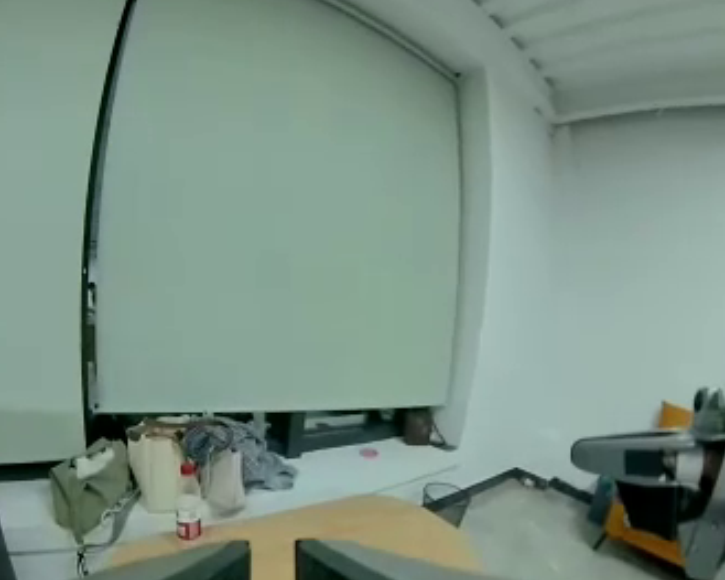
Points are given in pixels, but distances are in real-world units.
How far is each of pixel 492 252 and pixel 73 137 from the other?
1891 millimetres

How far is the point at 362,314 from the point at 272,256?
0.480 metres

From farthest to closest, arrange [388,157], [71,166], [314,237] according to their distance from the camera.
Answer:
[388,157]
[314,237]
[71,166]

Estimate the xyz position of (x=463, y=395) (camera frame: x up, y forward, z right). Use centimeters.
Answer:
(-54.1, 175.7, 55.9)

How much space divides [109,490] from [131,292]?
65.0cm

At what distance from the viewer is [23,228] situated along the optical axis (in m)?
0.666

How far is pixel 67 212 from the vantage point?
75.9 cm

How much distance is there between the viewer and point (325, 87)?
141.2 cm

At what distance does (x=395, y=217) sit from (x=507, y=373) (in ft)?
3.754

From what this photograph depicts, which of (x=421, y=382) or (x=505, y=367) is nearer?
(x=421, y=382)

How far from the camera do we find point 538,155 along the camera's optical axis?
2.332 meters

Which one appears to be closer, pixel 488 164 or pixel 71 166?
pixel 71 166

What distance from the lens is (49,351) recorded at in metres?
0.696

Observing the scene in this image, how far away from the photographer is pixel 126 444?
827mm

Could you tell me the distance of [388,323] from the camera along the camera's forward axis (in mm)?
1580

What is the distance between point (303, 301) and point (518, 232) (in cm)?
143.2

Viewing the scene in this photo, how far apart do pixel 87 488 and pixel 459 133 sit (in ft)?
7.932

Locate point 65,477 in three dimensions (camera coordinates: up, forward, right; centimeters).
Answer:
(-49.4, 56.9, -80.3)

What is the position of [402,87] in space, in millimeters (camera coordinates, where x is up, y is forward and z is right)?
(1046, 1716, 242)

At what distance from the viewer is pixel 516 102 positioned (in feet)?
7.134

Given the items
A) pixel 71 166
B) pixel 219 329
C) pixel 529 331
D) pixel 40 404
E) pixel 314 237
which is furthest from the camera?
pixel 529 331

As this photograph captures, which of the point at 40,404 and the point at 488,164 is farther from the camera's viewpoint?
the point at 488,164

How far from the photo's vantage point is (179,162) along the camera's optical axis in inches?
40.72
